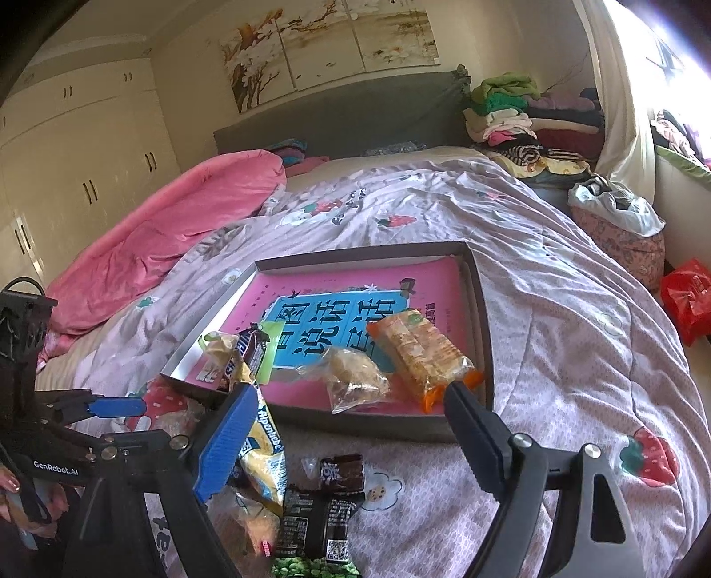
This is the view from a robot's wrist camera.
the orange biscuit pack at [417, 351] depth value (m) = 0.190
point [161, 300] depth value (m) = 0.416
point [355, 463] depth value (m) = 0.152
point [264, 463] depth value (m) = 0.152
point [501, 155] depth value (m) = 1.158
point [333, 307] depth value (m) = 0.300
